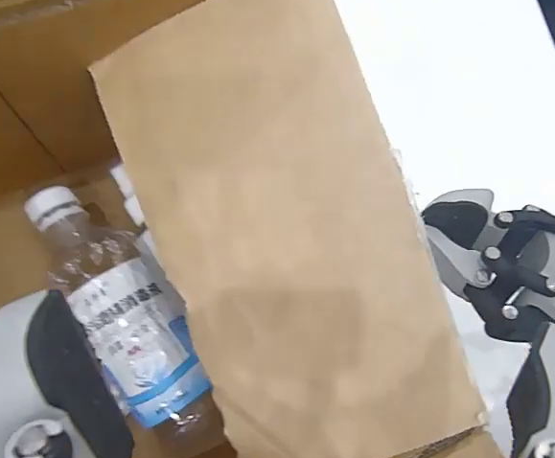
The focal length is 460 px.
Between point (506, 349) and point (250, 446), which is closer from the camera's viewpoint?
point (250, 446)

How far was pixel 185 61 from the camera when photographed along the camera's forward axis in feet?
0.732

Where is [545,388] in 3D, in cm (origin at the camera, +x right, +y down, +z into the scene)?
(5.6, 3.3, 8.8)

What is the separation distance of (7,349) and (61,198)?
0.767 feet

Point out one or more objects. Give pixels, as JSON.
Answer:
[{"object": "clear plastic bottle", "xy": [134, 333]}]

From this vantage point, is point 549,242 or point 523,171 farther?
point 523,171

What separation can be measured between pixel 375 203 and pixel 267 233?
0.163 feet

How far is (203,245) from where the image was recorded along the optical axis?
0.714 feet

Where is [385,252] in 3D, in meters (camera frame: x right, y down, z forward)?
(0.048, 0.010, 0.201)

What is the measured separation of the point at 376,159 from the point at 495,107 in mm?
273

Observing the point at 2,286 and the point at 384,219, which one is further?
the point at 2,286

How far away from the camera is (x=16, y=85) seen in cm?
22.7

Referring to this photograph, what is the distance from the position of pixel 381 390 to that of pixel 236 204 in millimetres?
107

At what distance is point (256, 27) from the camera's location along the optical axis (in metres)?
0.218

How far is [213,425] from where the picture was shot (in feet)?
1.031

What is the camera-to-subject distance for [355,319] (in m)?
0.200

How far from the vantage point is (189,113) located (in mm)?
222

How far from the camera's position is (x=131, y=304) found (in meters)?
0.267
